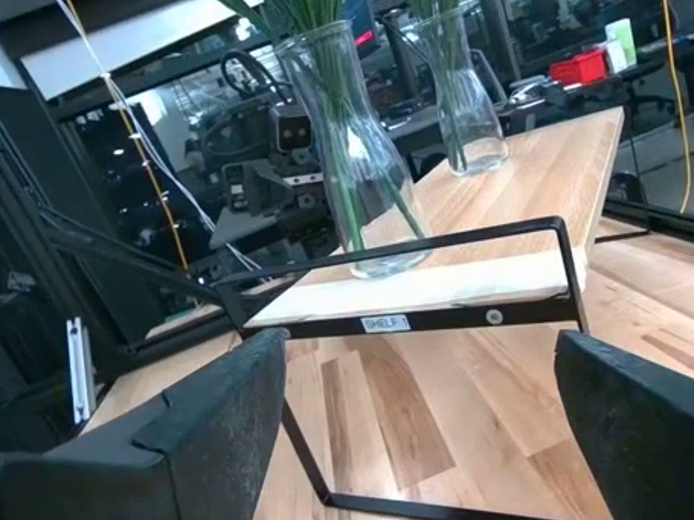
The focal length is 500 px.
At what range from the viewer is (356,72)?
276 mm

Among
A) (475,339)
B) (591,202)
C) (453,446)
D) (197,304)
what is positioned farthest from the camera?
(197,304)

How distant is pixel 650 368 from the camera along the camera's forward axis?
0.08 m

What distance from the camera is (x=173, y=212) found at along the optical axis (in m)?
3.60

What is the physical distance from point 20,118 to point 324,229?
270.4 centimetres

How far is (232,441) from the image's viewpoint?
0.08 m

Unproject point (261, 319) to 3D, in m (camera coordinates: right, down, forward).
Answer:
(-0.051, 0.036, 0.303)

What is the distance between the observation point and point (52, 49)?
3486mm

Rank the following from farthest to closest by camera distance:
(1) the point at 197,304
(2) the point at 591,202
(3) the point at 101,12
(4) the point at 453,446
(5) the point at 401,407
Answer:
(3) the point at 101,12, (1) the point at 197,304, (5) the point at 401,407, (4) the point at 453,446, (2) the point at 591,202

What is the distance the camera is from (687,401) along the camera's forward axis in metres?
0.07

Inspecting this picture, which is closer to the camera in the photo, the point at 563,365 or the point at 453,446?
the point at 563,365

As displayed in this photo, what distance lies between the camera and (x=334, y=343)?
58.1 centimetres

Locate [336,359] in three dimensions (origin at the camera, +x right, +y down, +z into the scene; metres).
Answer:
(-0.011, 0.109, 0.547)

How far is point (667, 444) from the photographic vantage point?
6.8 cm

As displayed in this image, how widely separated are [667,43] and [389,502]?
2752 mm

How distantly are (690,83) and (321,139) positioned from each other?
162.18 inches

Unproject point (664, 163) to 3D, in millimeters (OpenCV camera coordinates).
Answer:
(2057, -623, 3051)

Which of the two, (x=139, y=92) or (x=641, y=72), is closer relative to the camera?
(x=641, y=72)

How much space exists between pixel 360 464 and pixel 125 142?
3.64 meters

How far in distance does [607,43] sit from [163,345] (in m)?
2.38

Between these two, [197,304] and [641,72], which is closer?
[197,304]

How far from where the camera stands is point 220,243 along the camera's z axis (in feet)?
3.99

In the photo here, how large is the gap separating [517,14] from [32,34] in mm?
3447
